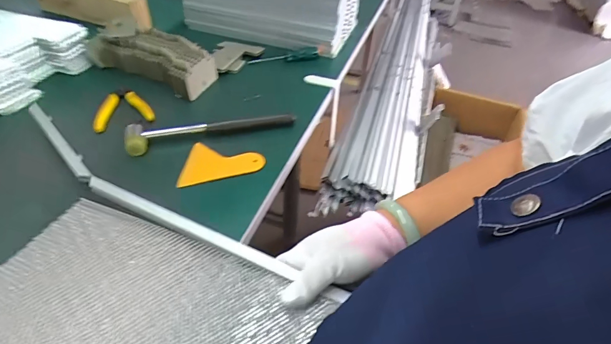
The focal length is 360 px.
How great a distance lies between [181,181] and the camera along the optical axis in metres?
0.510

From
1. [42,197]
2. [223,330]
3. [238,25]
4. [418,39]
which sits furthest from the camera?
[418,39]

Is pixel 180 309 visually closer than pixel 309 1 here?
Yes

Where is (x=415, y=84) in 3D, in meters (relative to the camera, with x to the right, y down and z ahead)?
(0.282, -0.225, 0.919)

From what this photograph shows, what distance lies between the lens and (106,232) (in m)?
0.385

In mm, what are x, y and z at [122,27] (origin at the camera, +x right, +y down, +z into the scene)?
(-327, -258, 644)

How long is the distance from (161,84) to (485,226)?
58.1cm

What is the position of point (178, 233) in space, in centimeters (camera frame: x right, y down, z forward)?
(-13.2, 6.4, 37.3)

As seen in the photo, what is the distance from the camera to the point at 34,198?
0.441 m

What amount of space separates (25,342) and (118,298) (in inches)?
2.92

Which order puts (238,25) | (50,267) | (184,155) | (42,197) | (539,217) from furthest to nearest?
(238,25) → (184,155) → (42,197) → (50,267) → (539,217)

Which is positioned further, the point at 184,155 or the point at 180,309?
the point at 184,155

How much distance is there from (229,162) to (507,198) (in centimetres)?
36.5

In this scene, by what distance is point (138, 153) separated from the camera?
0.481m

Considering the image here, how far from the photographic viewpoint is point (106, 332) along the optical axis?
0.324m

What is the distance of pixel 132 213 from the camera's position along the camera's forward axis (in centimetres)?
39.2

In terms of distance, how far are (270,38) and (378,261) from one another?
1.827ft

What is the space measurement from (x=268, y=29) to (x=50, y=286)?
1.858 feet

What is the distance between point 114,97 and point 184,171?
17.1cm

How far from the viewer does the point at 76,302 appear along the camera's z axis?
1.100 feet

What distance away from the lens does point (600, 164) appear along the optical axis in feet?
0.553

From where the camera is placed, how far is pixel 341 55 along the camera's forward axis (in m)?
0.742

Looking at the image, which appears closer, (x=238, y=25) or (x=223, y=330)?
(x=223, y=330)
